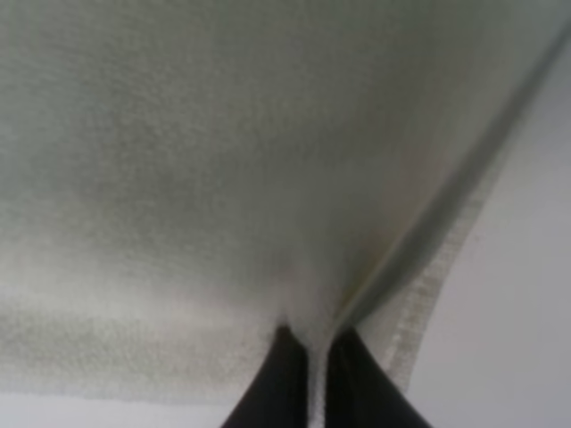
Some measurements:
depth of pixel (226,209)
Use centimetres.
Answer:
10.8 centimetres
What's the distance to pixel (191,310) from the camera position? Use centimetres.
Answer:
11.8 centimetres
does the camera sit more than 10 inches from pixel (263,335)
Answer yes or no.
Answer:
no
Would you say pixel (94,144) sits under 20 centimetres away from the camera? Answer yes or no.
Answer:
yes
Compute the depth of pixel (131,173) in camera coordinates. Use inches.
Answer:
4.0 inches
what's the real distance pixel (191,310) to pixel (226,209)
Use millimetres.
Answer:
25 millimetres
